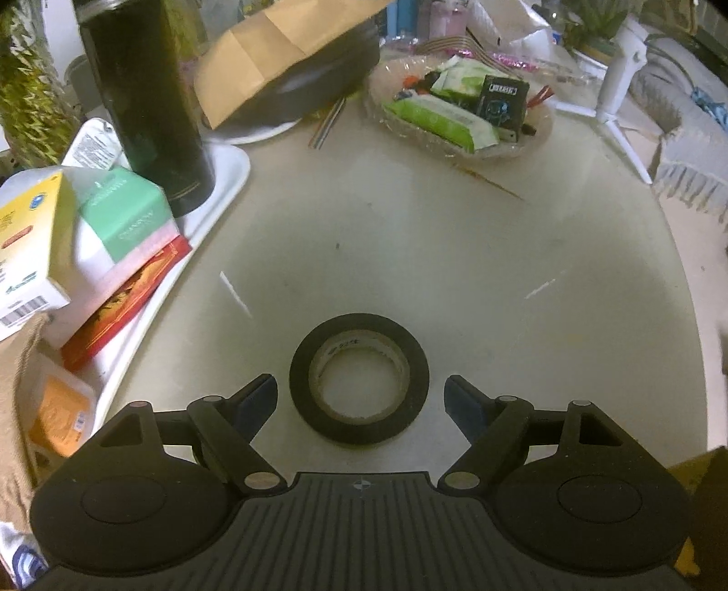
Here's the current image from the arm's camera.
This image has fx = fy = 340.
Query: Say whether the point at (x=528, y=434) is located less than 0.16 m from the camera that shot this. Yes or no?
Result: Yes.
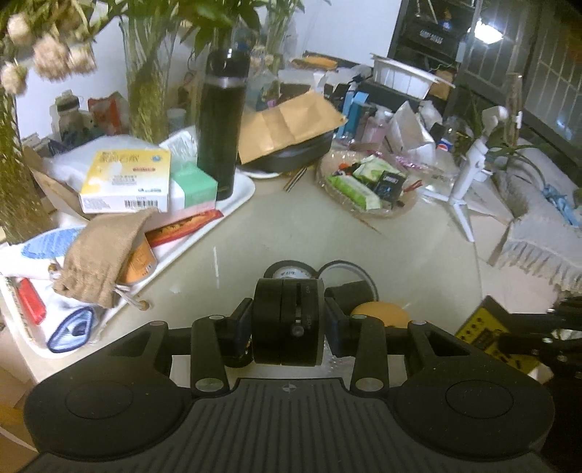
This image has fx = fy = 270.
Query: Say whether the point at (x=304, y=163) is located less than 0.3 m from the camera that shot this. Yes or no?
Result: No.
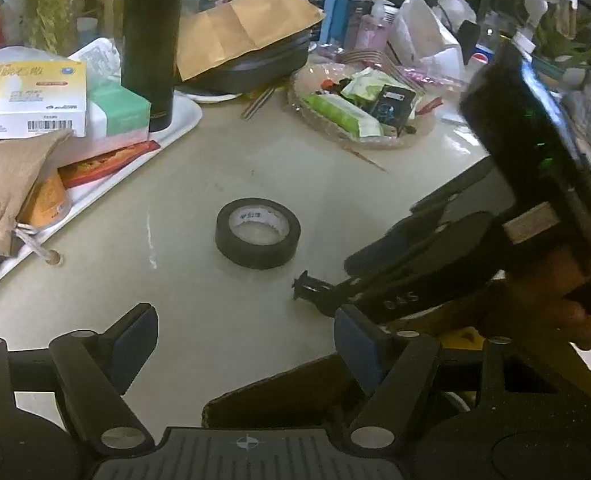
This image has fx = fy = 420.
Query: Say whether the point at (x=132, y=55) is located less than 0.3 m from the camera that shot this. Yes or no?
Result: No.
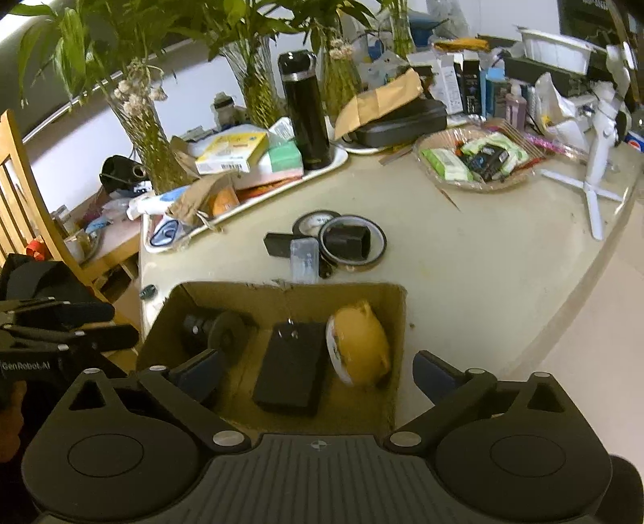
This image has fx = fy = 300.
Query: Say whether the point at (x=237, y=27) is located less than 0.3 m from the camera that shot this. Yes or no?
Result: No.
